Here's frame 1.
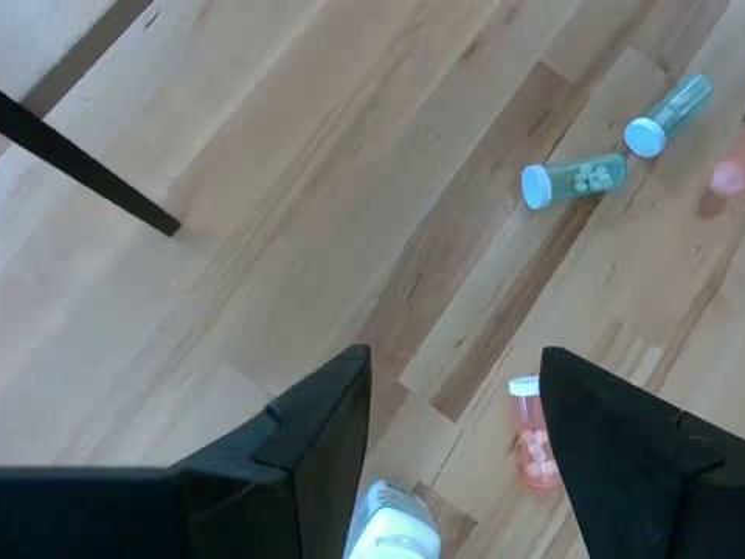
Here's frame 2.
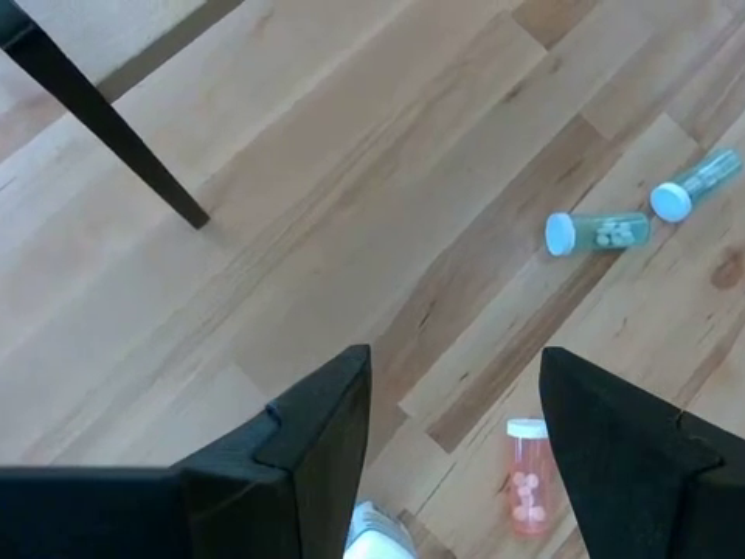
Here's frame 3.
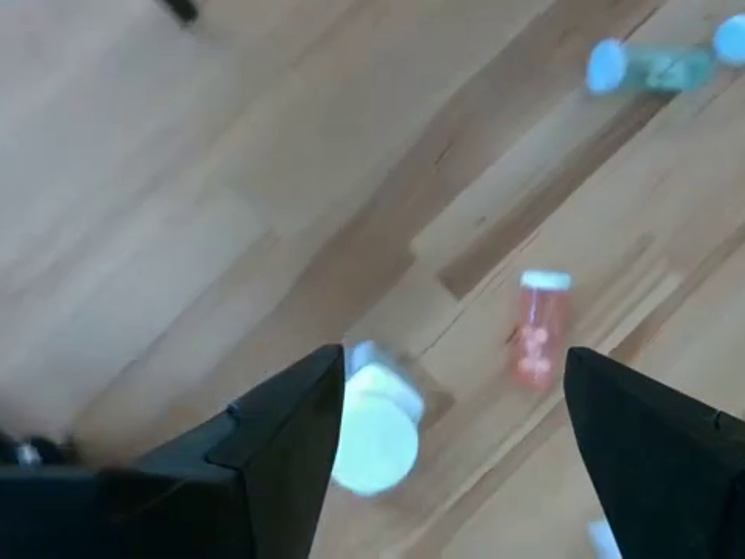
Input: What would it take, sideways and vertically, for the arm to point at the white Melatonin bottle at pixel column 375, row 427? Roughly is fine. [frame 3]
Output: 3 centimetres left, 7 centimetres down
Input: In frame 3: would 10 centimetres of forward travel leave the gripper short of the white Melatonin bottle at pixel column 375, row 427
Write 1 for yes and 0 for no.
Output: 0
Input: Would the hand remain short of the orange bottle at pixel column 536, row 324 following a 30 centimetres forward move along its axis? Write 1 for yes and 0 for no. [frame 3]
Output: 0
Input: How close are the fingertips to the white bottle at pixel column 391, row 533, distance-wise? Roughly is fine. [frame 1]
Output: approximately 15 centimetres
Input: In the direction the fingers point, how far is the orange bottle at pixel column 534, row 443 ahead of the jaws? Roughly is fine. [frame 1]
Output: approximately 15 centimetres
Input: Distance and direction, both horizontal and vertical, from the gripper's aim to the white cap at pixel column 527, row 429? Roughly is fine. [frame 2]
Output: 5 centimetres right, 12 centimetres down
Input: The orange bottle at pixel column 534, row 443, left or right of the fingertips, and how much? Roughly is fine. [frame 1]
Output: 6 centimetres right
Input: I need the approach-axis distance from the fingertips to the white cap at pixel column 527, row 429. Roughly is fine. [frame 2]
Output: approximately 15 centimetres
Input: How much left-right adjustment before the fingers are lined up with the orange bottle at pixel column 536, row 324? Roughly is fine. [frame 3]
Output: 6 centimetres right
